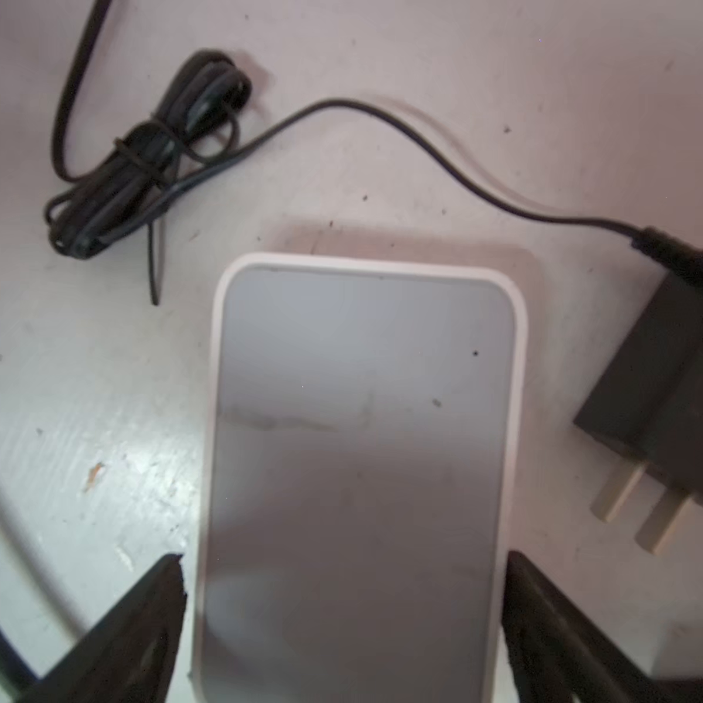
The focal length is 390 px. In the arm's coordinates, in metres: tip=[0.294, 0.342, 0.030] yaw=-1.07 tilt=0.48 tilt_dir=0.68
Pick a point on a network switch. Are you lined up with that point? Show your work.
Network switch: at (361, 456)
Spot straight below the gripper: (330, 575)
Offset right in the picture ~ 0.008 m
Offset up in the picture ~ 0.029 m
Picture right, in the arm's axes = (cos(yaw), sin(yaw)) = (cos(-1.07), sin(-1.07)) = (0.480, -0.877)
Picture up, in the arm's axes = (-sin(yaw), cos(yaw)) = (0.877, 0.480)
Move = offset right * picture right + offset up * picture up = 0.008 * (0.480, -0.877) + 0.029 * (0.877, 0.480) = (0.029, 0.007) m
Goal = tip + move = (0.294, 0.342) + (0.029, 0.007) = (0.323, 0.349) m
Distance to move = sqrt(0.029**2 + 0.007**2) = 0.030 m
Lined up (within 0.02 m)? 0.030 >= 0.02, so no
